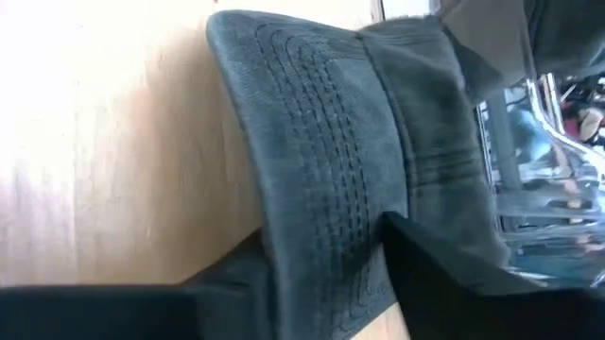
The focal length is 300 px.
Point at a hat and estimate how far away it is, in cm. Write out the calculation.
Pixel: (354, 109)
Edge pixels: (330, 27), (393, 302)
Size in the image = sqrt((393 - 330)**2 + (302 - 27)**2) = 282 px
Real size ~ 9.8 cm
Depth = focal length * real size / size in the image = 300 * 9.8 / 282 = 10.4 cm
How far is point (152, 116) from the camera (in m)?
0.095
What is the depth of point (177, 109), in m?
0.101
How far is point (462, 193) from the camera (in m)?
0.119
